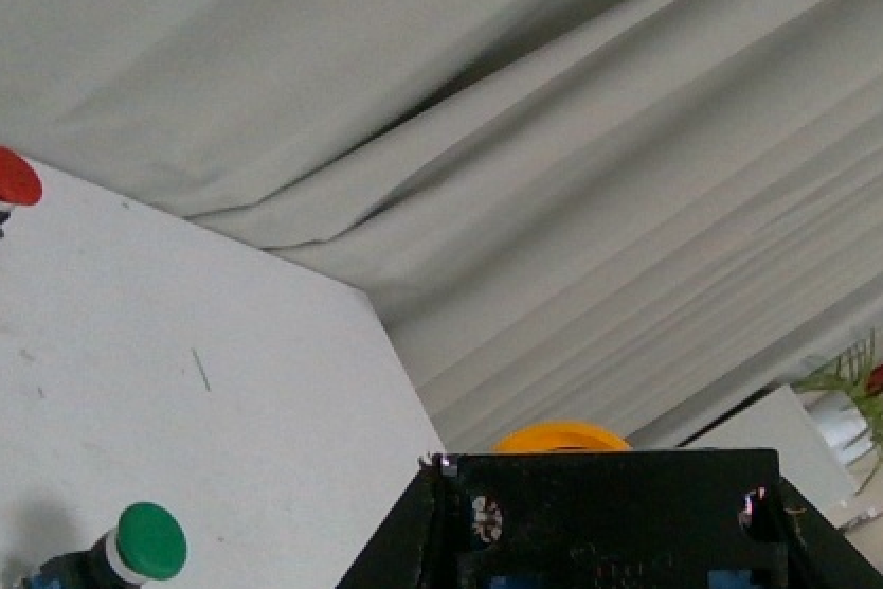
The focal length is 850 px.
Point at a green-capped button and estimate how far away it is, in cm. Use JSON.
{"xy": [151, 543], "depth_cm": 38.5}
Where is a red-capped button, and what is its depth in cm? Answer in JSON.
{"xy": [5, 174], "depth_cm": 44.3}
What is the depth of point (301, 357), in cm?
79.9
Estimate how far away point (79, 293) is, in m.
0.561
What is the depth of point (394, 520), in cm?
8.8
